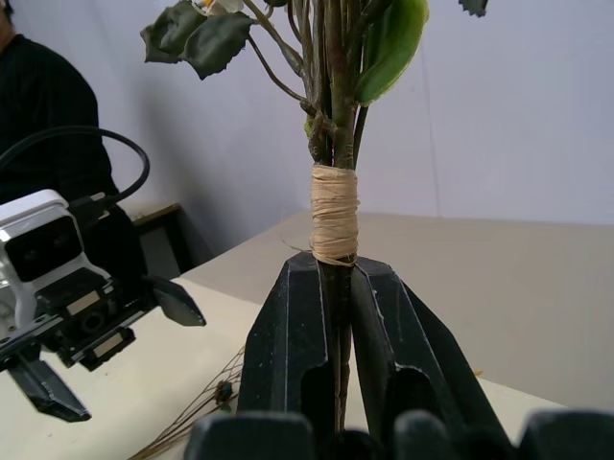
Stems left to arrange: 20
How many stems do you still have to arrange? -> 20 stems
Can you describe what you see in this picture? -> Your dark gripper fingers are around a bound bunch of leafy stems above a pale table, with another robot gripper at the left and a person in dark clothing behind it.
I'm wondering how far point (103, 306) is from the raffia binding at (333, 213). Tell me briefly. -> Roughly 221 mm in a straight line.
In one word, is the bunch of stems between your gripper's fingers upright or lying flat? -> Upright
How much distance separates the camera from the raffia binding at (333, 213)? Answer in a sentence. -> The camera is 90 mm from the raffia binding at (333, 213).
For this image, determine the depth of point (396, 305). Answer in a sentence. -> That's 71 mm.
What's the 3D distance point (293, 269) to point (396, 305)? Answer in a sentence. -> I get 23 mm.
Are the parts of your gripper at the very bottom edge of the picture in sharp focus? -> No, the parts at the very bottom edge look blurred.
